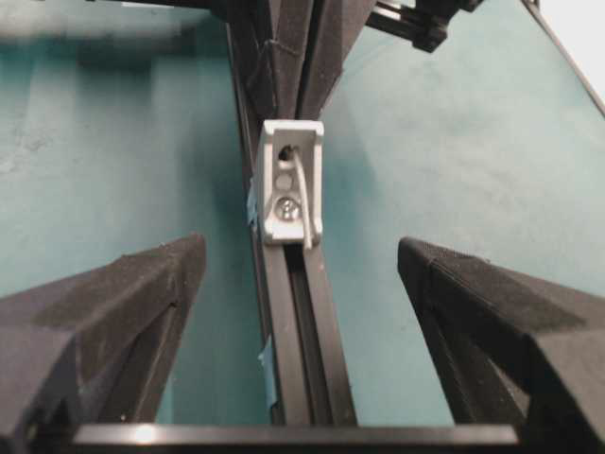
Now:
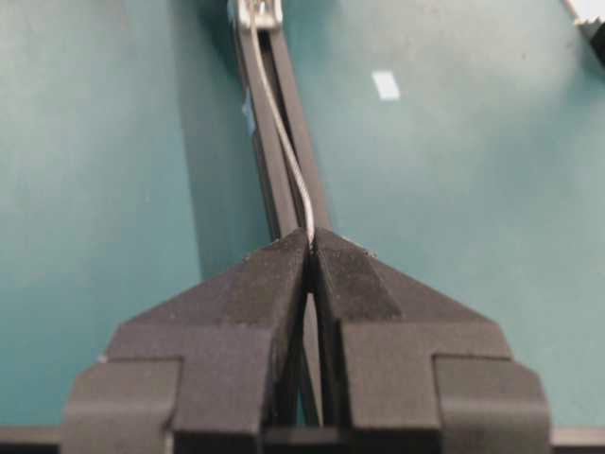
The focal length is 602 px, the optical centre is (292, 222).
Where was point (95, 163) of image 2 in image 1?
hidden
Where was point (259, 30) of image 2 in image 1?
[289, 243]
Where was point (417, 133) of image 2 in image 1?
hidden
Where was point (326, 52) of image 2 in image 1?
[372, 257]
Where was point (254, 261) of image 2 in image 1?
moved
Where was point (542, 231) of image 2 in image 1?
out of view
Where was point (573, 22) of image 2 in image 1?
out of view
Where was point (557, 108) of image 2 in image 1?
out of view
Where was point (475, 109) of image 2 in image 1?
hidden
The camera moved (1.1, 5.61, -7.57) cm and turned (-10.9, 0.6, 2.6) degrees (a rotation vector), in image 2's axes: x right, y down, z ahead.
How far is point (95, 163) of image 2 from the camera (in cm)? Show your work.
Match in image 1: hidden, so can't triangulate
Estimated depth ≈ 26.1 cm
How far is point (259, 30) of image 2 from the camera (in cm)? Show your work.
Match in image 1: (289, 243)
Lens distortion: small
Without the rotation = (289, 243) rotated by (10.9, -0.6, -2.6) degrees = (281, 128)
Disparity in y = 128 - 30 = 98 px
Pixels from centre = 128 - 222 = -94 px
Depth = (focal length · move down - pixels from centre · move ahead) / disparity = (602 · 5.61 - (-94) · (-7.57)) / 98 = (3377.22 - 711.58) / 98 = 2665.64 / 98 = 27.2 cm
